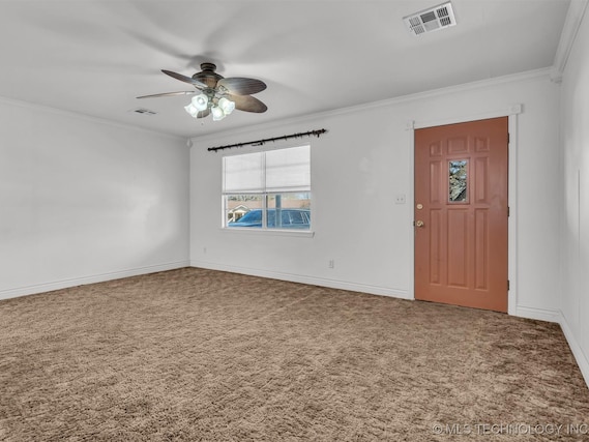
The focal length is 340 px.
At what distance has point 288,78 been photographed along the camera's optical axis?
3.51 meters

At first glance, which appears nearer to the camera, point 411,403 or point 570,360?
point 411,403

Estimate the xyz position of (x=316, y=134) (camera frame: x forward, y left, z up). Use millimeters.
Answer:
(4801, -306, 1235)

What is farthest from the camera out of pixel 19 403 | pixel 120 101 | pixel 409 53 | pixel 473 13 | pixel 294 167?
pixel 294 167

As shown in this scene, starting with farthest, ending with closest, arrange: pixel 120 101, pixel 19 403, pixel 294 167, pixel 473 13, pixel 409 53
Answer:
pixel 294 167 → pixel 120 101 → pixel 409 53 → pixel 473 13 → pixel 19 403

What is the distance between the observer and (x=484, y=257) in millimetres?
3652

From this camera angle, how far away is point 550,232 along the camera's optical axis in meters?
3.32

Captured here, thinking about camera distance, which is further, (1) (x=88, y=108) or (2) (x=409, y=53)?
(1) (x=88, y=108)

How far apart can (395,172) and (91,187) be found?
4.35m

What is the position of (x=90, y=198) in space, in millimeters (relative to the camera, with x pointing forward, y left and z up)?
(4982, 3031, 339)

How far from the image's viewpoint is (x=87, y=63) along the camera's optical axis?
312 cm

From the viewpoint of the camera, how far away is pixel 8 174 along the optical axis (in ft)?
13.7

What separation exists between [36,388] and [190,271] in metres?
3.86

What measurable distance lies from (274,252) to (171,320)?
2.23 metres

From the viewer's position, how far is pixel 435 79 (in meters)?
3.56

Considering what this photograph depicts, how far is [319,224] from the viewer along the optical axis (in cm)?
485

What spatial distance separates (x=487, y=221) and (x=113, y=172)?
5.21m

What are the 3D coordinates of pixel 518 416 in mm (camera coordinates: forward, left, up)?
(1817, -1193, -1045)

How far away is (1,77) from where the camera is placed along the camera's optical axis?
3431 mm

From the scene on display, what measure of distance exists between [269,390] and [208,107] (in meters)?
2.46

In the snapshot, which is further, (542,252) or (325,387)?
(542,252)

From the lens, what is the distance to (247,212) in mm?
5851

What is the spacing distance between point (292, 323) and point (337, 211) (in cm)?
189
